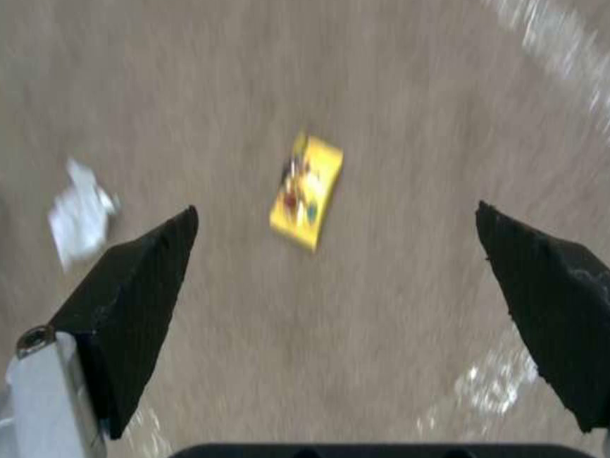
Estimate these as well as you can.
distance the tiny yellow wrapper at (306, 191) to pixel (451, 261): 159 mm
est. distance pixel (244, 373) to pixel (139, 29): 357 mm
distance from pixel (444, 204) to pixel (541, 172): 94 mm
